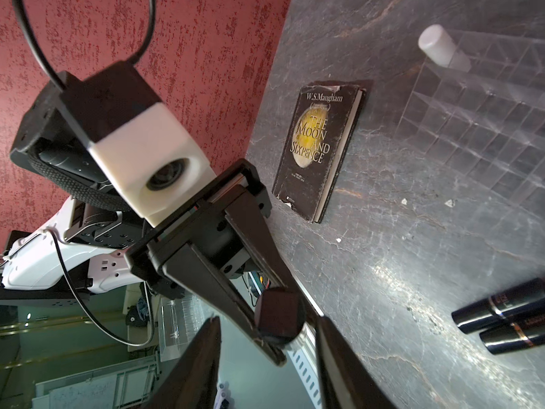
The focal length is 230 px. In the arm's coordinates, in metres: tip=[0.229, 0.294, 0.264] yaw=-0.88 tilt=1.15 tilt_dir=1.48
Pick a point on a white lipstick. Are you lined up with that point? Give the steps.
White lipstick: pixel (442, 48)
Going straight down, the gripper lands at: (481, 291)
Offset right in the image ≈ 0.031 m (measured parallel to the ground, though from here the point appears left of the landing spot)
Offset up in the image ≈ 0.194 m
Image right, in the arm's axes = (cos(yaw), sin(yaw)) = (cos(-0.88), sin(-0.88)) = (0.637, -0.771)
Image up, in the arm's axes = (-sin(yaw), cos(yaw)) = (0.771, 0.637)
Move = offset right × image right + offset up × image up = 0.031 × (0.637, -0.771) + 0.194 × (0.771, 0.637) = (0.169, 0.100) m
New position = tip + move = (0.229, 0.294) + (0.169, 0.100) = (0.398, 0.394) m
Distance to move = √(0.169² + 0.100²) = 0.196 m
Lined up (within 0.02 m)? 0.196 ≥ 0.02, so no
